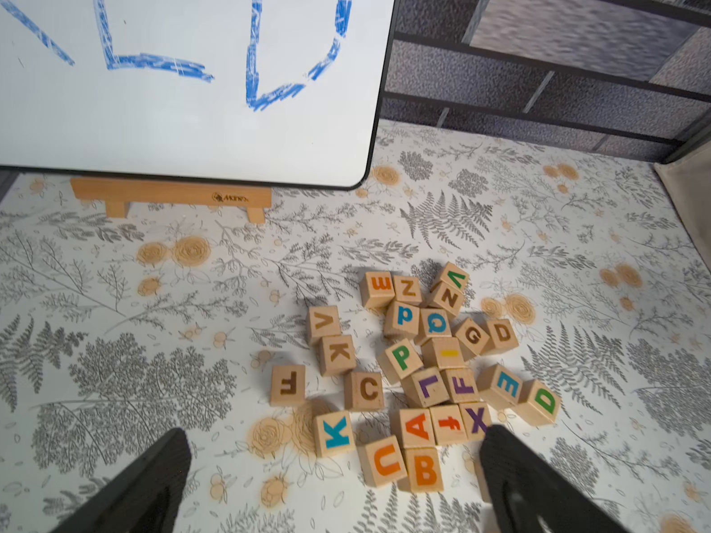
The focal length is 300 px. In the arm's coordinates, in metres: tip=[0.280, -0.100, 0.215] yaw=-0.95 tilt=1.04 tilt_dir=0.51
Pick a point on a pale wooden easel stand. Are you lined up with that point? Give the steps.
Pale wooden easel stand: at (119, 191)
Where the gripper would land if lowered straight down: (288, 460)
Gap right in the picture: about -0.193 m
Gap up in the picture: about 0.220 m
Picture right, in the arm's axes = (cos(yaw), sin(yaw)) = (cos(-0.95), sin(-0.95)) = (0.582, -0.813)
Picture up, in the arm's axes = (-sin(yaw), cos(yaw)) = (0.813, 0.582)
Move = gap right * picture right + gap up * picture up = -0.193 * (0.582, -0.813) + 0.220 * (0.813, 0.582) = (0.067, 0.285) m
Goal = tip + move = (0.280, -0.100) + (0.067, 0.285) = (0.347, 0.185) m
Distance to move = sqrt(0.067^2 + 0.285^2) = 0.293 m
Lined up (within 0.02 m)? 0.293 >= 0.02, so no
